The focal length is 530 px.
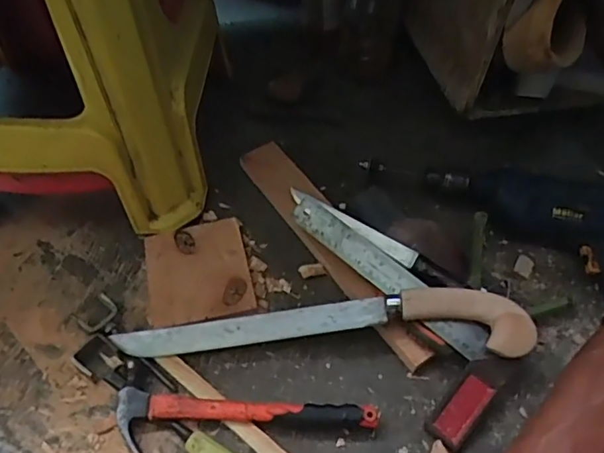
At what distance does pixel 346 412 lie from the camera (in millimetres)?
540

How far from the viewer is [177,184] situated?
652 millimetres

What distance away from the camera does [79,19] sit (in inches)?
18.49

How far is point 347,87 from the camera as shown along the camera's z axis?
33.05 inches

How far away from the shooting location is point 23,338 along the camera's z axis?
595 mm

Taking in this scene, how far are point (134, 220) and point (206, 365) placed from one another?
20.0cm

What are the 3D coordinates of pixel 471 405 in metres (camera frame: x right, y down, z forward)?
(0.179, 0.189, 0.558)

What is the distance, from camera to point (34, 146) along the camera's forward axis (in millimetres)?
552

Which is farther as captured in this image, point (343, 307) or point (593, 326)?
point (593, 326)

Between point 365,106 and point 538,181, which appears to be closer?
point 538,181

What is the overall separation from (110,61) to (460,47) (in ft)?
1.458

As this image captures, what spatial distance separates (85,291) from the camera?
0.632 metres

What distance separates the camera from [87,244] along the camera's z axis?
671 millimetres

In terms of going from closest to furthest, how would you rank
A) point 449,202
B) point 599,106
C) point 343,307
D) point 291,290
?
point 343,307, point 291,290, point 449,202, point 599,106

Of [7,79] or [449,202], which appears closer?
[449,202]

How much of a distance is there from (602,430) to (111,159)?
0.508 metres

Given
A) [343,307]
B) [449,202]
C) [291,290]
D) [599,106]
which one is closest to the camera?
[343,307]

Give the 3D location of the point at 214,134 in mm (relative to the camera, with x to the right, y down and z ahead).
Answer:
(-129, -136, 785)

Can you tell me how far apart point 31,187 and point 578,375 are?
0.569 m

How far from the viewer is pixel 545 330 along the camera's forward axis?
640 mm

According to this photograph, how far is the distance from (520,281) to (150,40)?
51.7cm

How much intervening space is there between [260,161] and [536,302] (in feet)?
1.320

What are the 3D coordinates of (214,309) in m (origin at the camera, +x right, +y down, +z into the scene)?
(-0.100, 0.096, 0.610)
